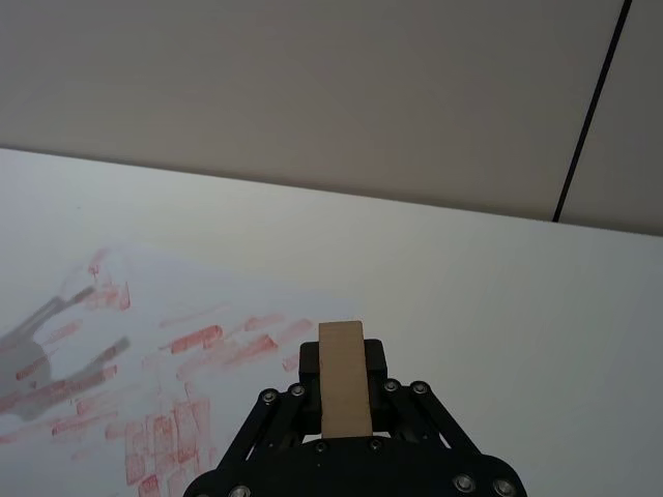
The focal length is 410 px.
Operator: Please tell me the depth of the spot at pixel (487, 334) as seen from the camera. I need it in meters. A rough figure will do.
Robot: 0.31 m
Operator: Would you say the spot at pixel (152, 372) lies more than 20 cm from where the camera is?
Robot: yes
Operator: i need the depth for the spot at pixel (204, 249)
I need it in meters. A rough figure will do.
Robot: 0.40 m
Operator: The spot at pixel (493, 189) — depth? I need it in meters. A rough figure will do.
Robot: 0.40 m
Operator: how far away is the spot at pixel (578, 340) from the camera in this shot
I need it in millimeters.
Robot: 301 mm
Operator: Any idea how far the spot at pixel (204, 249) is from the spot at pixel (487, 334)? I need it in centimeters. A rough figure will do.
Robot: 27 cm
